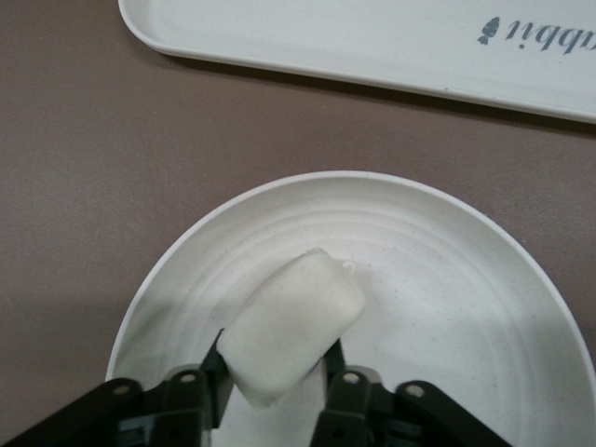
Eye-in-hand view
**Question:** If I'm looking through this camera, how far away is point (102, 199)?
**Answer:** around 18.4 cm

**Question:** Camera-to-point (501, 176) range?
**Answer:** around 17.2 cm

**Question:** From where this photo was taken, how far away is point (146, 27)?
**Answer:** around 18.7 cm

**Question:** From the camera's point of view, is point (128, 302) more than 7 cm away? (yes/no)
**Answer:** yes

